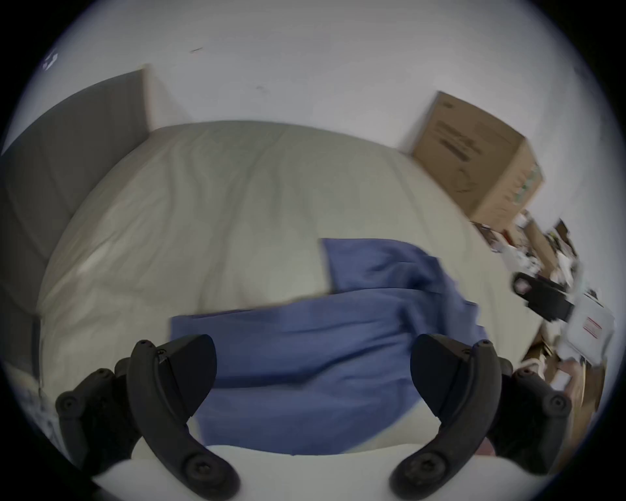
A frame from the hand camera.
How far is the point at 256,275 from where the picture was taken?
Answer: Roughly 26.8 centimeters.
Depth check: is the point at 193,352 in front of the point at 250,298 from the camera's point of view? Return a boolean.
Answer: True
Work out how far the point at 370,171 is from the camera's viewpoint.
Answer: Roughly 59.3 centimeters.
How far away does the point at 424,109 sit from the point where this was shot?
Answer: Roughly 73.7 centimeters.
From where the camera is, is the point at 161,338 the more distant one compared to the point at 346,185? Return a boolean.
Answer: False
What's the 3D distance the point at 250,298 to the point at 161,338?
Answer: Roughly 14.3 centimeters.
Can you estimate how far the point at 370,171 is from the point at 346,185?
Answer: Roughly 18.3 centimeters.
